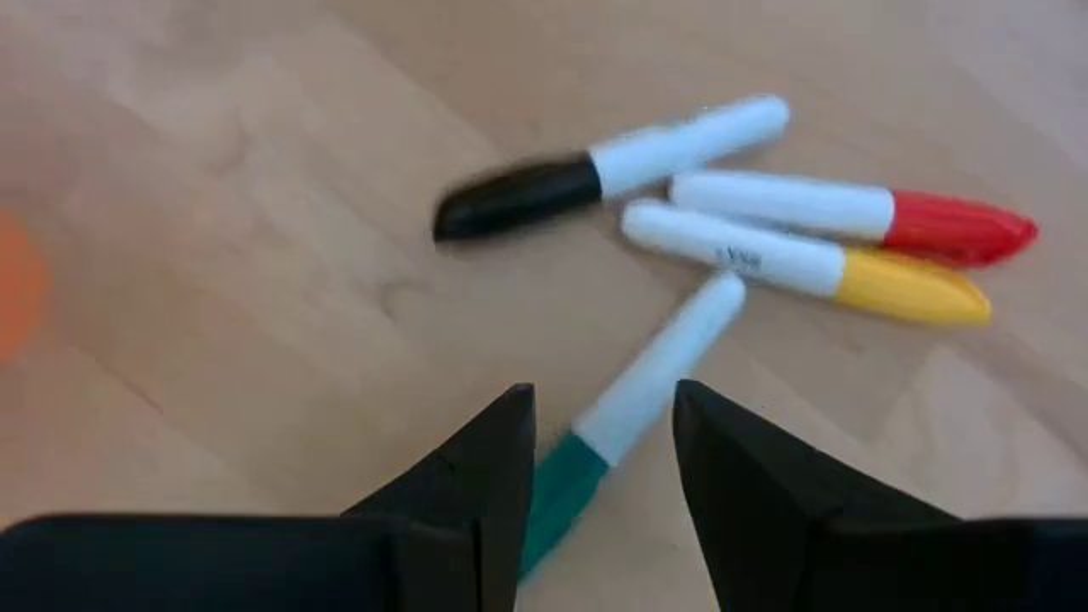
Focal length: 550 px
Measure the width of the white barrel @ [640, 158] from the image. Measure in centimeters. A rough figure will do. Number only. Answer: 1
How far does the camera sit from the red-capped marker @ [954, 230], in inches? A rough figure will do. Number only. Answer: 5
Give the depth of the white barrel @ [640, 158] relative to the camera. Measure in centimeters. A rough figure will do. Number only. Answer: 12
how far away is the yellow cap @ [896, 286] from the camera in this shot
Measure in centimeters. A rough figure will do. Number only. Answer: 13
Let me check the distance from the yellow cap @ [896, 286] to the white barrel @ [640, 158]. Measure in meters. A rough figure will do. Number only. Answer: 0.07
